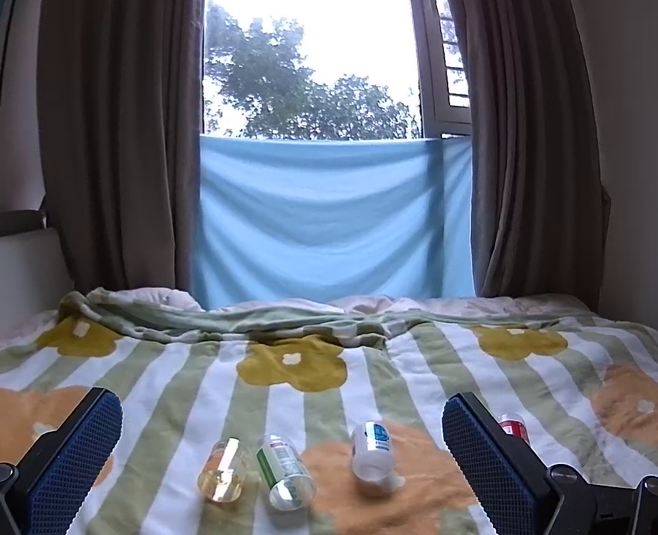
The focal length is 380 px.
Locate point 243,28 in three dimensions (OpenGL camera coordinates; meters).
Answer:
(-0.316, 0.964, -1.300)

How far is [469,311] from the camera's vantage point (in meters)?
1.178

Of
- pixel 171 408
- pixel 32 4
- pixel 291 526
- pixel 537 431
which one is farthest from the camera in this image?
pixel 32 4

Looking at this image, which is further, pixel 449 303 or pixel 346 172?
pixel 346 172

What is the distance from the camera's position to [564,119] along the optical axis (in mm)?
1233

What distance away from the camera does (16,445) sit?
394 mm

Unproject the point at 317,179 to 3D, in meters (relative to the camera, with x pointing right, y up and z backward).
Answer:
(-0.038, 0.330, -1.407)

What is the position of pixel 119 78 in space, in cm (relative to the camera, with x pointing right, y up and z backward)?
(-68.1, 64.9, -103.7)

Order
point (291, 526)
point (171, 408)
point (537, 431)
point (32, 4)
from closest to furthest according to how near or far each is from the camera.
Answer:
point (291, 526) → point (537, 431) → point (171, 408) → point (32, 4)

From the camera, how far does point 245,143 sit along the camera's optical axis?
53.27 inches

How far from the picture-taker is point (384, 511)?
42.7 centimetres

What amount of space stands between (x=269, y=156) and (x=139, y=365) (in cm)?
90.9

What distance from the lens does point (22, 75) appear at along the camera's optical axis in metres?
0.961

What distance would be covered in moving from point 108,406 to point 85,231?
1322mm

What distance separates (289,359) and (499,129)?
1097 mm

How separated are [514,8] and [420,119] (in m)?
0.651

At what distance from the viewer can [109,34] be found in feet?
3.323

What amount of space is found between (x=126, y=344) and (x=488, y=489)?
0.933 metres

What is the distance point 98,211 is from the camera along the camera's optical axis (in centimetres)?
116.9

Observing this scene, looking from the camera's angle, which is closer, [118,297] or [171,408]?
[171,408]

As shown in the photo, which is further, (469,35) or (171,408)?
(469,35)

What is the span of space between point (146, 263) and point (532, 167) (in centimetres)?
143.0

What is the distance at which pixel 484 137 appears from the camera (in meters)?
1.272
